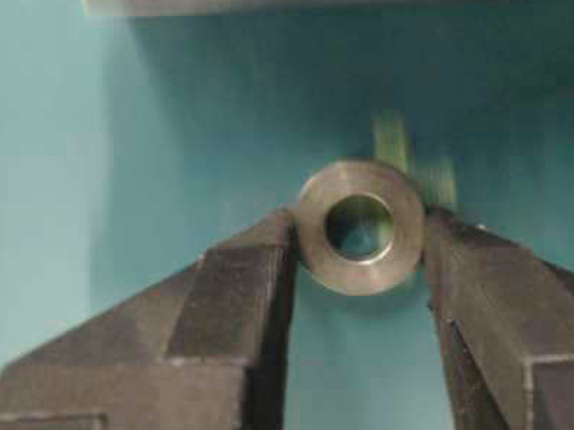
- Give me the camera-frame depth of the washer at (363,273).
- Approx. 15.6cm
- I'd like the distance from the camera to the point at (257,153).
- Approx. 16.3cm
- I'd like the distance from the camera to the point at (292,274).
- Approx. 14.5cm
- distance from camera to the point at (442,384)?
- Approx. 17.1cm
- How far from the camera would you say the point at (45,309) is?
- Approx. 17.1cm
